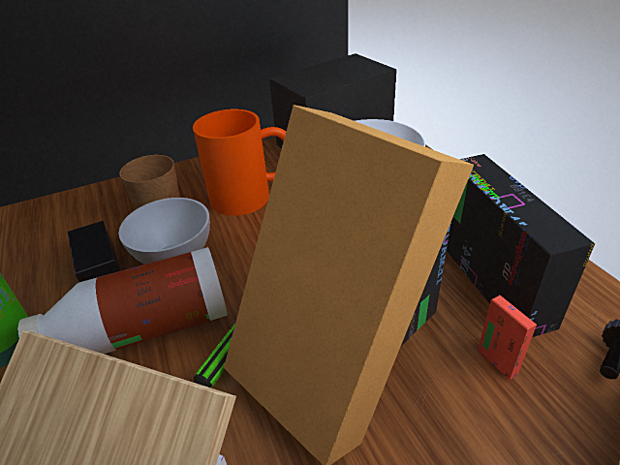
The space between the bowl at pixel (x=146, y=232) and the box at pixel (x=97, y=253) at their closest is 0.5 inches.
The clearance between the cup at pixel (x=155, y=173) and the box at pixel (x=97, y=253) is 1.5 inches.
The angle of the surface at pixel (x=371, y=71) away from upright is 89 deg.
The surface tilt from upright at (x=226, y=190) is 0 deg.
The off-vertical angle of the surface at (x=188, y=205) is 10 deg.
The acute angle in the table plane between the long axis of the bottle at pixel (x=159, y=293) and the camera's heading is 72 deg.
